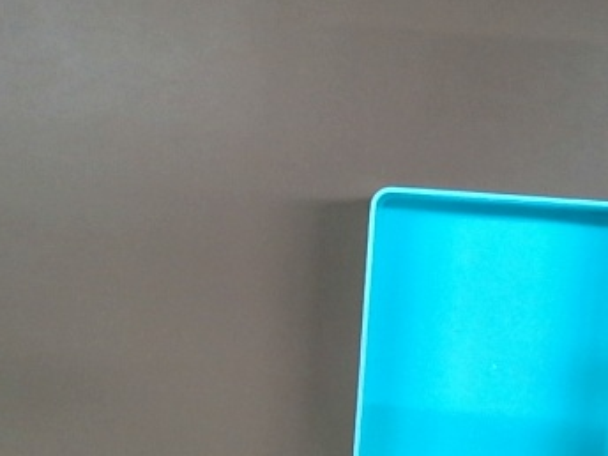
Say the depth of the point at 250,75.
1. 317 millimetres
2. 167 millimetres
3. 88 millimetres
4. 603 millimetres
4
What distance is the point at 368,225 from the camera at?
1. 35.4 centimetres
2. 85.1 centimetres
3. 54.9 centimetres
3
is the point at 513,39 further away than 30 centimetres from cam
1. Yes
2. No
1
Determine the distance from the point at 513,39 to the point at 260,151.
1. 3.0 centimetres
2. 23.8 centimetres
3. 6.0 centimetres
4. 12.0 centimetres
2
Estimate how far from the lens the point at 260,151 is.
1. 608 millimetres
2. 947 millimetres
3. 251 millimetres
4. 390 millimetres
1
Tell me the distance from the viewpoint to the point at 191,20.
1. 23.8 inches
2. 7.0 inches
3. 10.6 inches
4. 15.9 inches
1
